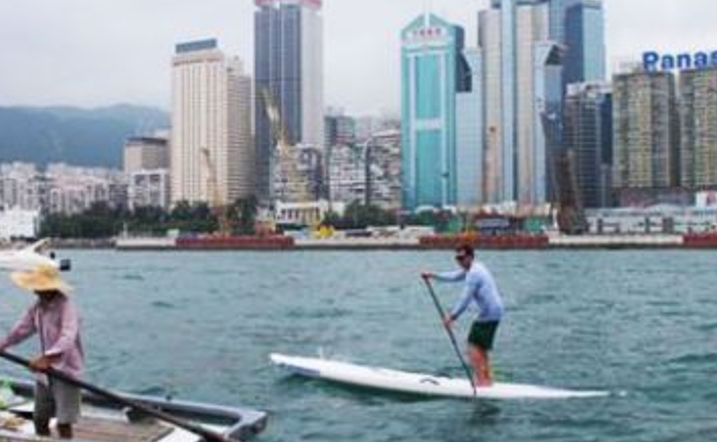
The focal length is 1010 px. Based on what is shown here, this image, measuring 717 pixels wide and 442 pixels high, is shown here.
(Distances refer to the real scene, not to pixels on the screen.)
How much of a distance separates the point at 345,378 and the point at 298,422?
300 centimetres

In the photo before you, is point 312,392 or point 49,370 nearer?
point 49,370

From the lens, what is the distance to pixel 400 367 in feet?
69.7

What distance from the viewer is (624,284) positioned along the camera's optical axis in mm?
53057

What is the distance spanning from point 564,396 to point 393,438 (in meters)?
3.92

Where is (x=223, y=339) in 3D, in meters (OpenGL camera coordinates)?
(-3.61, -3.18, -26.89)

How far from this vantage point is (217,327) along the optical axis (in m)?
30.3

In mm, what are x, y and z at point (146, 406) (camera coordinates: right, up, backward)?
(-2438, -2135, -11517)

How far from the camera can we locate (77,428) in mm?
11879

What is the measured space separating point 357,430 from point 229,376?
6022mm

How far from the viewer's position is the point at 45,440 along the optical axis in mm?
11119

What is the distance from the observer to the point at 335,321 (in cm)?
3337

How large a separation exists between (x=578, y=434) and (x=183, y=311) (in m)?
24.4

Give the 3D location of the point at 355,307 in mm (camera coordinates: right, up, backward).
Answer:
(-138, -3404, -39922)

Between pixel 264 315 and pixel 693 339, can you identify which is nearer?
pixel 693 339

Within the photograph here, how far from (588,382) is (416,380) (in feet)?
11.7

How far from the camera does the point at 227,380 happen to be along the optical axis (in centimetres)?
1953

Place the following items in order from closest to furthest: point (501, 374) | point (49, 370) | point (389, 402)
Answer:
point (49, 370) < point (389, 402) < point (501, 374)

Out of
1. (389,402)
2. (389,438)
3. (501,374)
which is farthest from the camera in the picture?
(501,374)

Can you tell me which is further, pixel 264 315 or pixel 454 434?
pixel 264 315

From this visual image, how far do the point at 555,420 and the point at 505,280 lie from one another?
4542 centimetres

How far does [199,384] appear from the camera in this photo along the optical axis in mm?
19035

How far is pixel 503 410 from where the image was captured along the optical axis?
15.7 metres
